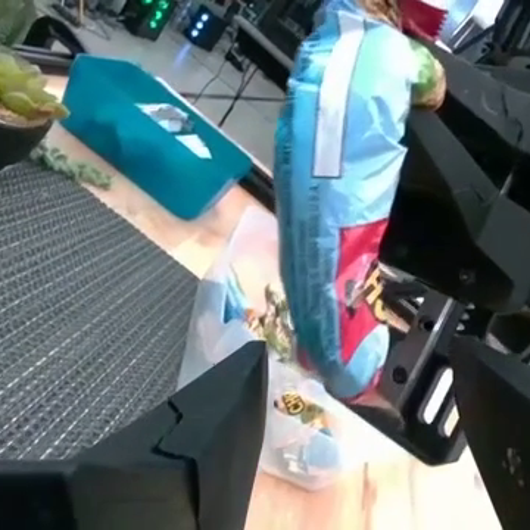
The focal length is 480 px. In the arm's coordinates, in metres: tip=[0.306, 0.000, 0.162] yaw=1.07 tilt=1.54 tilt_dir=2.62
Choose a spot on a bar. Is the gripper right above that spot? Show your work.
Bar: pixel (339, 208)
Spot straight below the gripper: (357, 352)
Error right in the picture ≈ -0.027 m
Error up in the picture ≈ -0.008 m (as if seen from straight overhead; perspective puts the point's pixel above the landing spot)
Picture right, in the arm's axes = (cos(yaw), sin(yaw)) = (cos(1.07), sin(1.07)) = (0.480, 0.877)
Picture up, in the arm's axes = (-sin(yaw), cos(yaw)) = (-0.877, 0.480)
Move = error right × picture right + error up × picture up = -0.027 × (0.480, 0.877) + (-0.008) × (-0.877, 0.480) = (-0.006, -0.028) m
Target = tip + move = (0.306, 0.000) + (-0.006, -0.028) = (0.300, -0.028) m
Distance to move = √((-0.006)² + (-0.028)²) = 0.029 m
Lined up (within 0.02 m)? 0.029 ≥ 0.02, so no
